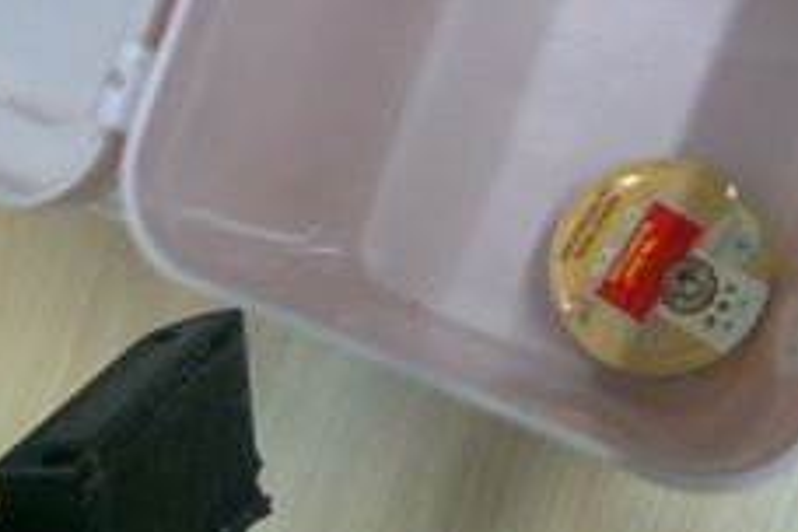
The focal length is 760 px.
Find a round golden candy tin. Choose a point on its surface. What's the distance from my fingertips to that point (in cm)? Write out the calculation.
Where the fingertips would meet: at (540, 383), depth ≈ 11.4 cm
Round golden candy tin: at (659, 257), depth ≈ 25.7 cm
Forward = object depth - fingertip depth = 25.7 - 11.4 = 14.3 cm
Right of the fingertips ≈ 5.2 cm
Down from the fingertips ≈ -3.3 cm
Straight-line distance = √(forward² + right² + down²) = √(14.3² + 5.2² + (-3.3)²) = 15.6 cm
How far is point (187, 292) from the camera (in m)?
0.307
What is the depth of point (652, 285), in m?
0.257
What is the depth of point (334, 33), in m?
0.218
